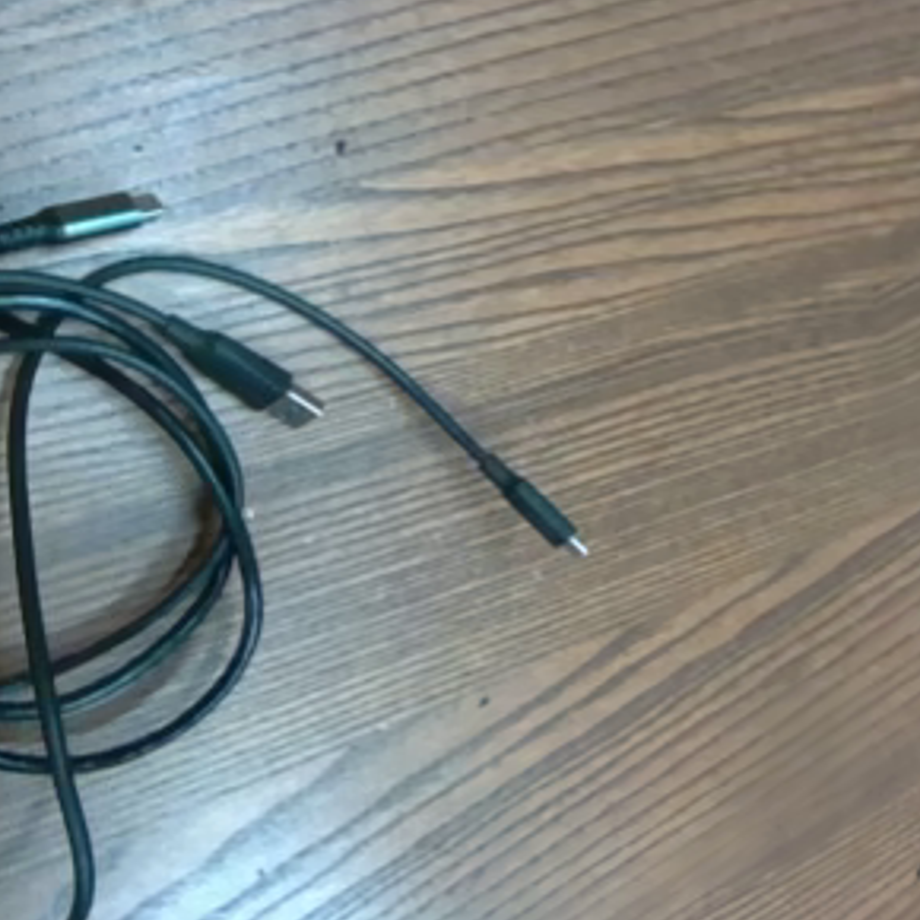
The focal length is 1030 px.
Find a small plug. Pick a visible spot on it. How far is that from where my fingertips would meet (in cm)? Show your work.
Where the fingertips would meet: pixel (459, 810), depth: about 9.5 cm
Small plug: pixel (223, 360), depth: about 28.0 cm
Forward = object depth - fingertip depth = 28.0 - 9.5 = 18.5 cm
Right of the fingertips: about -6.6 cm
Down from the fingertips: about -5.7 cm
Straight-line distance = sqrt(forward^2 + right^2 + down^2) = sqrt(18.5^2 + (-6.6)^2 + (-5.7)^2) = 20.5 cm
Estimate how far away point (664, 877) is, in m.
0.372
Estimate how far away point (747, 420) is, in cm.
37.0
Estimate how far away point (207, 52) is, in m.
0.280
